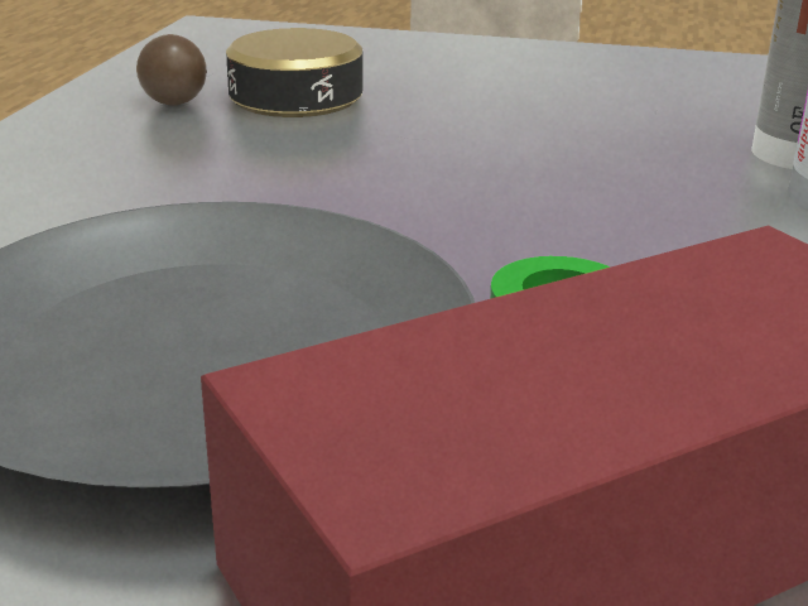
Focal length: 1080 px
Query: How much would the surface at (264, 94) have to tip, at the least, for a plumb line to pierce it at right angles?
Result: 90 deg
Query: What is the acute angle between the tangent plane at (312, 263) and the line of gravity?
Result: 67 deg
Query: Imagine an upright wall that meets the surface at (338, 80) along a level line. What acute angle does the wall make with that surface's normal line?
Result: 90 deg
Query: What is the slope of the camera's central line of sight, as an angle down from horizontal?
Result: 28 deg
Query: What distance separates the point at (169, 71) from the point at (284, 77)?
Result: 0.070 metres
